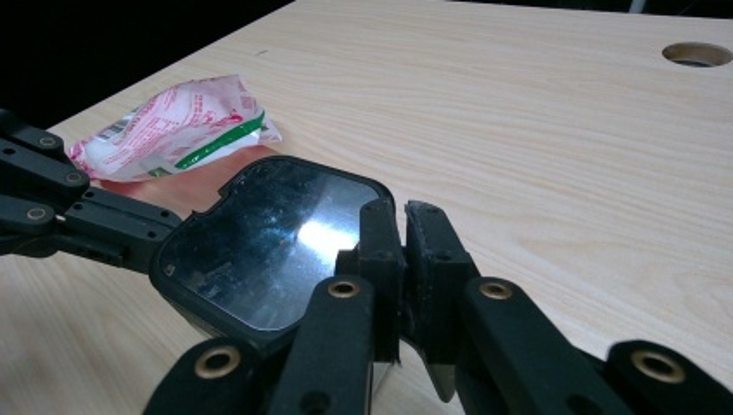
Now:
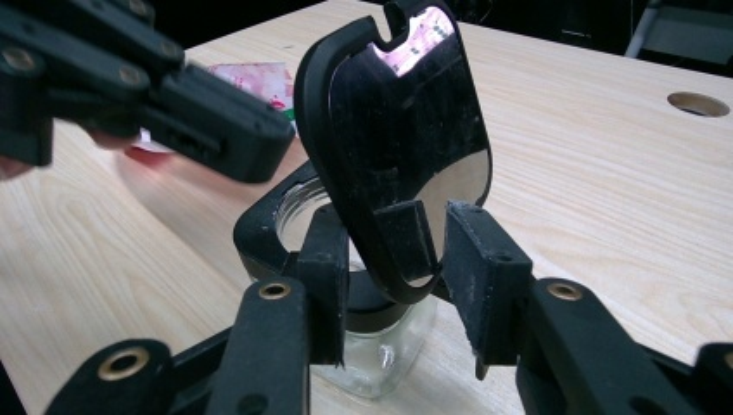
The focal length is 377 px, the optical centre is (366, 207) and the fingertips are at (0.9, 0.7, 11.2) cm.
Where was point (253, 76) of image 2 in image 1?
[215, 90]
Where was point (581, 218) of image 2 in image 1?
[566, 200]
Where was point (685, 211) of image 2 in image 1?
[682, 179]
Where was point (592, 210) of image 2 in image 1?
[578, 189]
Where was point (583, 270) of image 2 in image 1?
[567, 258]
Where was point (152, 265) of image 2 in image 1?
[124, 299]
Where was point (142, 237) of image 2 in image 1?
[115, 271]
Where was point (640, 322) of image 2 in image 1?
[631, 311]
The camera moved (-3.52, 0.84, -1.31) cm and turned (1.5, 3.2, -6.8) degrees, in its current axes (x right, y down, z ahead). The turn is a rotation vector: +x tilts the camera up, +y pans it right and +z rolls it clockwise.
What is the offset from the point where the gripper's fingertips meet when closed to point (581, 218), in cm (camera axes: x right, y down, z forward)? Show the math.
In image 1: (566, 200)
Lens distortion: small
Without the rotation = (566, 200) rotated by (-1.5, -3.2, 6.8) degrees = (539, 232)
Disparity in x = 539 - 581 = -42 px
Pixels from centre = 539 - 366 = 173 px
Depth = (focal length * move right - pixels from centre * move ahead) / disparity = (377 * (-3.52) - 173 * (-1.31)) / (-42) = (-1327.04 - (-226.63)) / (-42) = -1100.41 / (-42) = 26.2 cm
Right of the camera ≈ 15.1 cm
Down from the camera ≈ 0.8 cm
From the fingertips = (right, down, depth) - fingertips = (15.1, 0.8, 26.2) - (0.9, 0.7, 11.2) = (14.2, 0.1, 15.0) cm
Between the fingers? no
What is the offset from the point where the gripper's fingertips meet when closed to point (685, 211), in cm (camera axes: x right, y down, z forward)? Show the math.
In image 1: (682, 179)
Lens distortion: small
Without the rotation = (682, 179) rotated by (-1.5, -3.2, 6.8) degrees = (648, 225)
Disparity in x = 648 - 685 = -37 px
Pixels from centre = 648 - 366 = 282 px
Depth = (focal length * move right - pixels from centre * move ahead) / disparity = (377 * (-3.52) - 282 * (-1.31)) / (-37) = (-1327.04 - (-369.42)) / (-37) = -957.62 / (-37) = 25.9 cm
Right of the camera ≈ 22.2 cm
Down from the camera ≈ 0.3 cm
From the fingertips = (right, down, depth) - fingertips = (22.2, 0.3, 25.9) - (0.9, 0.7, 11.2) = (21.3, -0.4, 14.7) cm
Between the fingers? no
